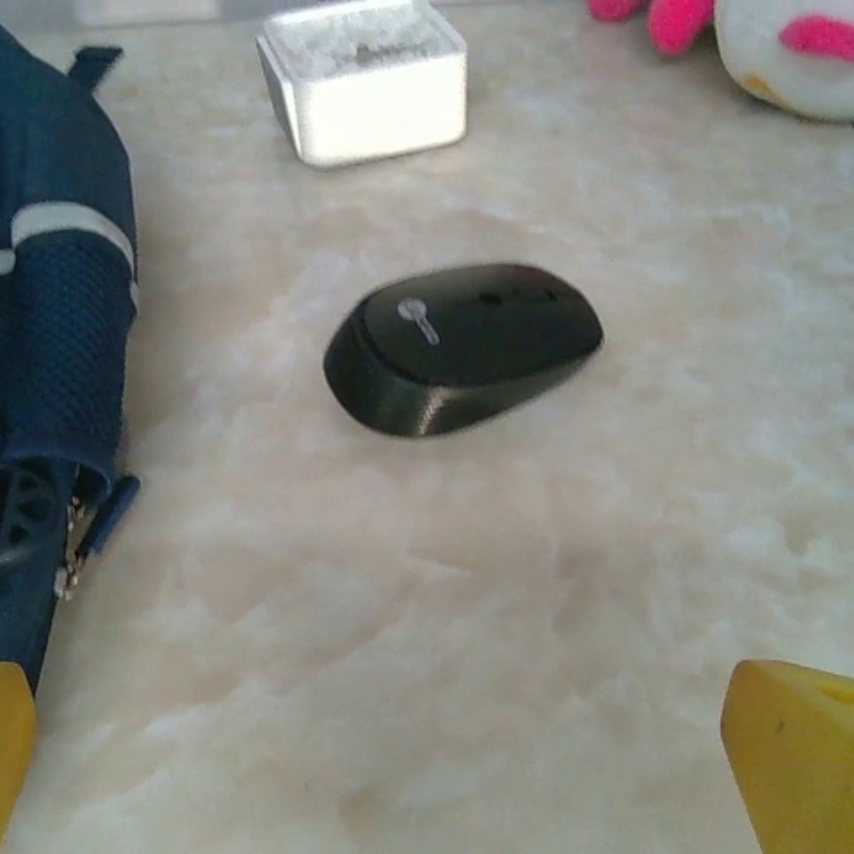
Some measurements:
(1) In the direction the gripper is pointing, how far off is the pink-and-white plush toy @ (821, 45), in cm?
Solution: 26.0
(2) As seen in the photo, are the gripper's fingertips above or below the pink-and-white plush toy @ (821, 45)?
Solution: below
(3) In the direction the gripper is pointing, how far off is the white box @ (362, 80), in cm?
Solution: 28.0
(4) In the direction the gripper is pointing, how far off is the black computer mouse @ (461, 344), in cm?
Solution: 14.4
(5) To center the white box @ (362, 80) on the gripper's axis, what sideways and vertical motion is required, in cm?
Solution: left 0.6 / up 7.9
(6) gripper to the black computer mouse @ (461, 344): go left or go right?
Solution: right
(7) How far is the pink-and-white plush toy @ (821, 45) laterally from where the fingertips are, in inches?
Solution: right 7.3
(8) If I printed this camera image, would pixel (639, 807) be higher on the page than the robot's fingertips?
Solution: no
